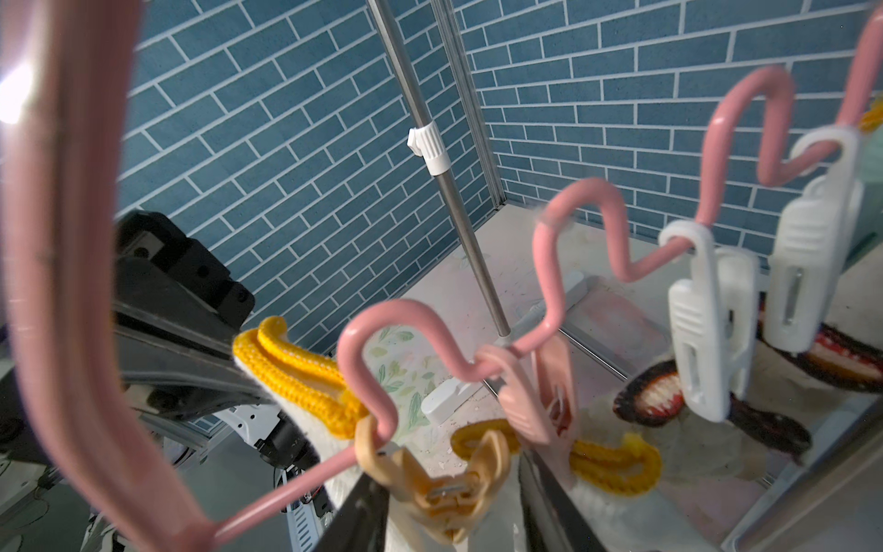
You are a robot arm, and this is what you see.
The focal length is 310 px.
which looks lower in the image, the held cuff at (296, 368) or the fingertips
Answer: The fingertips are lower in the image.
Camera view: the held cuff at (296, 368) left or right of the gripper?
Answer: It's left for the held cuff at (296, 368).
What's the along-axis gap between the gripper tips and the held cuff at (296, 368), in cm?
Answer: I'd say 2.2 cm.
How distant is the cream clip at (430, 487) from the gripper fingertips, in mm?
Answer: roughly 14 mm
